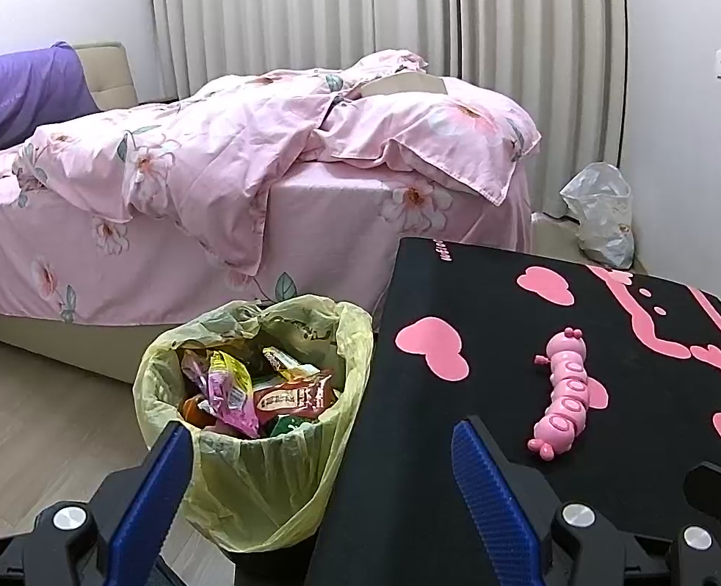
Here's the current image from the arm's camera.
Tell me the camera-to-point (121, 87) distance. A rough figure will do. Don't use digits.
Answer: Eighty-two inches.
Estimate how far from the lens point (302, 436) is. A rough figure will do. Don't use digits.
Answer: Thirteen inches.
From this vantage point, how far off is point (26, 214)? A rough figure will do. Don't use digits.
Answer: Thirty-four inches.
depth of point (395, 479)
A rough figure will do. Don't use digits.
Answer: Eleven inches.
